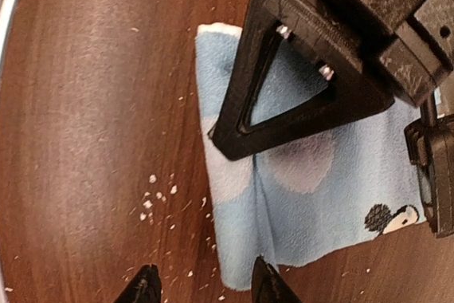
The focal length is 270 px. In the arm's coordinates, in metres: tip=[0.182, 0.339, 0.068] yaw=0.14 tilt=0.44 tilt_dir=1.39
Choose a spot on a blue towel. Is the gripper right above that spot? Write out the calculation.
Blue towel: at (322, 194)
Where the gripper would land: (192, 228)
Error right in the picture ≈ 0.074 m
Error up in the picture ≈ 0.018 m
Picture right, in the arm's axes = (cos(yaw), sin(yaw)) = (cos(0.14), sin(0.14)) = (0.990, 0.140)
Picture up, in the arm's axes = (-sin(yaw), cos(yaw)) = (-0.140, 0.990)
Move = error right × picture right + error up × picture up = 0.074 × (0.990, 0.140) + 0.018 × (-0.140, 0.990) = (0.071, 0.028) m
New position = tip + move = (0.182, 0.339) + (0.071, 0.028) = (0.253, 0.367) m
Distance to move = √(0.071² + 0.028²) = 0.076 m
Lined up (within 0.02 m)? 0.076 ≥ 0.02, so no
